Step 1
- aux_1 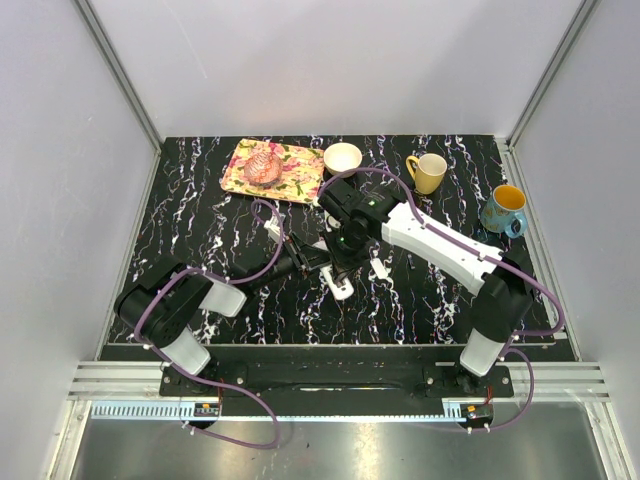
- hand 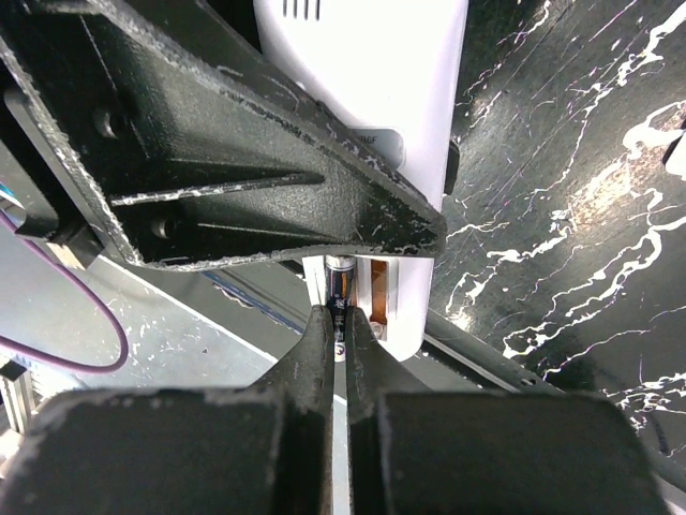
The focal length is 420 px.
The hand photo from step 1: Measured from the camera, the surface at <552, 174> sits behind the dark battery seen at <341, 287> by 10.7 centimeters.
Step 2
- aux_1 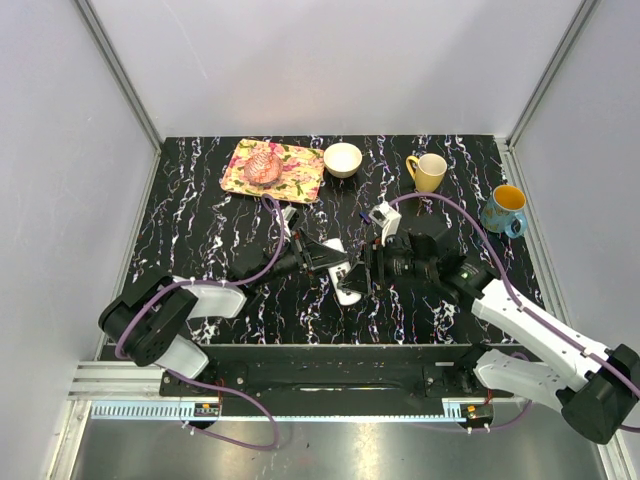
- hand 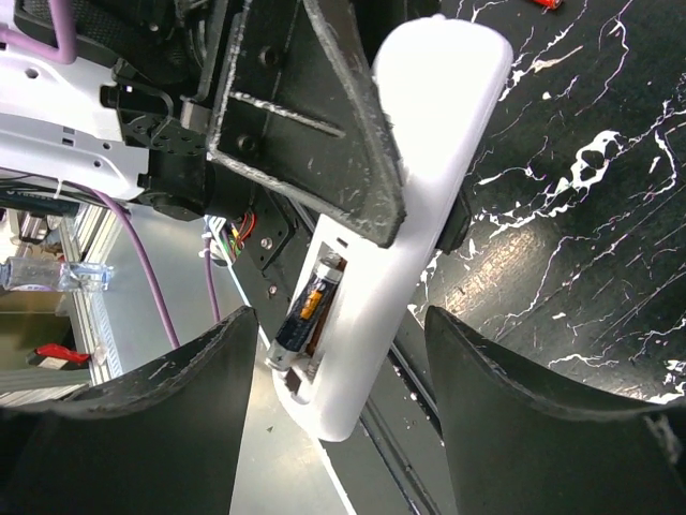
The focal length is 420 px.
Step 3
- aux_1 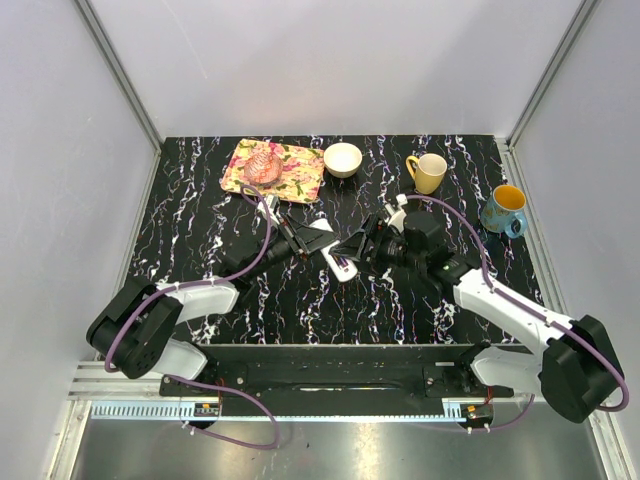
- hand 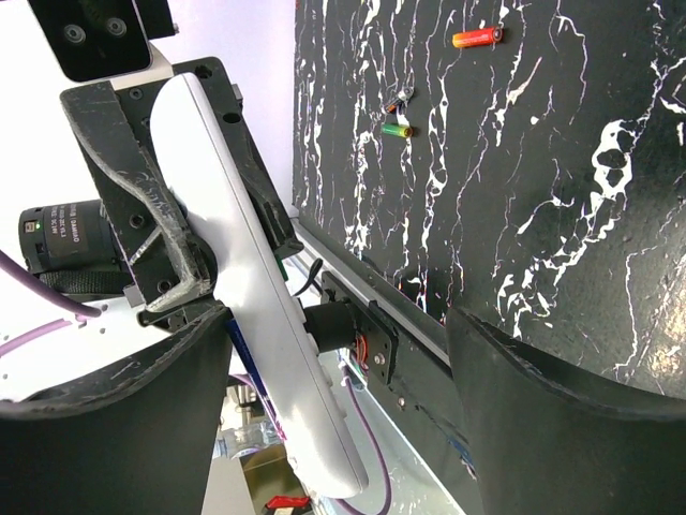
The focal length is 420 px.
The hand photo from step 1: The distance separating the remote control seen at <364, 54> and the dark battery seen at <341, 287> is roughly 7.3 centimeters.
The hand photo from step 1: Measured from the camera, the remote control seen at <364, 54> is 8.3 centimeters away.
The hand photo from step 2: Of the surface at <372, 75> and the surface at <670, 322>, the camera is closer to the surface at <372, 75>.
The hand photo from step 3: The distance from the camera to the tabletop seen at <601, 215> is 25.1 centimeters.
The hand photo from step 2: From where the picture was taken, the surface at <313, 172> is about 13.2 centimeters away.
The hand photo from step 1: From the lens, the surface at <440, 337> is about 35.2 centimeters away.
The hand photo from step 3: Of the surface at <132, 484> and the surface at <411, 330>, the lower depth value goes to the surface at <132, 484>.
